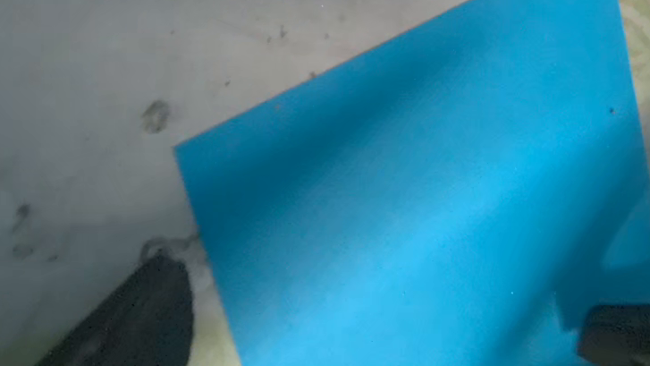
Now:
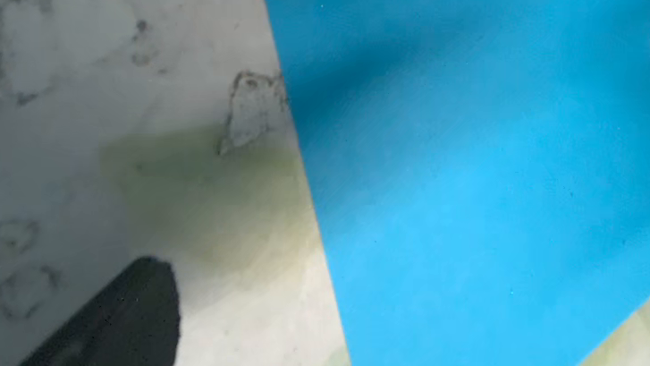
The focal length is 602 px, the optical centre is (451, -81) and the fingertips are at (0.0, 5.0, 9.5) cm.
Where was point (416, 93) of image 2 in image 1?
[356, 225]
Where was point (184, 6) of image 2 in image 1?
[76, 179]
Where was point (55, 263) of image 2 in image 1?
out of view
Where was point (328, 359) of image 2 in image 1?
out of view
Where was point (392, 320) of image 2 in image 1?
out of view
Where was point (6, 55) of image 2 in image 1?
out of view
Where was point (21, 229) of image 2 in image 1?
out of view
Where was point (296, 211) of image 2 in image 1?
out of view
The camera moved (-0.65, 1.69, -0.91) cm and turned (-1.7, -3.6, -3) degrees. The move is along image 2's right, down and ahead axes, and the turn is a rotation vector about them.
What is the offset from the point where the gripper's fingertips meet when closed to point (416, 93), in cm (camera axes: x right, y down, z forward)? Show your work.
In image 1: (356, 225)
Lens distortion: small
Without the rotation = (356, 225) rotated by (1.7, 3.6, 3) degrees = (380, 196)
Disparity in y = 196 − 93 = 103 px
Pixels from centre = 196 − (-81) = 277 px
Depth = (focal length × move down − pixels from centre × move ahead) ÷ disparity = (602 × 1.69 − 277 × (-0.91)) ÷ 103 = (1017.38 − (-252.07)) ÷ 103 = 1269.45 ÷ 103 = 12.3 cm
Right of the camera ≈ -0.7 cm
Down from the camera ≈ 3.3 cm
Offset = (right, down, depth) − fingertips = (-0.7, 3.3, 12.3) − (0.0, 5.0, 9.5) = (-0.7, -1.7, 2.8) cm
Between the fingers? no
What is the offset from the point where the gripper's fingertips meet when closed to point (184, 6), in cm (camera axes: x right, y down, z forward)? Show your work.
In image 1: (76, 179)
Lens distortion: small
Without the rotation = (76, 179) rotated by (1.7, 3.6, 3) degrees = (119, 131)
Disparity in y = 131 − 6 = 125 px
Pixels from centre = 131 − (-81) = 212 px
Depth = (focal length × move down − pixels from centre × move ahead) ÷ disparity = (602 × 1.69 − 212 × (-0.91)) ÷ 125 = (1017.38 − (-192.92)) ÷ 125 = 1210.3 ÷ 125 = 9.7 cm
Right of the camera = (x − centre x) × depth ÷ focal length = (184 − 451) × 9.7 ÷ 602 = -4.3 cm
Down from the camera = (y − centre y) × depth ÷ focal length = (6 − (-81)) × 9.7 ÷ 602 = 1.4 cm
Offset = (right, down, depth) − fingertips = (-4.3, 1.4, 9.7) − (0.0, 5.0, 9.5) = (-4.3, -3.6, 0.2) cm
Between the fingers? no
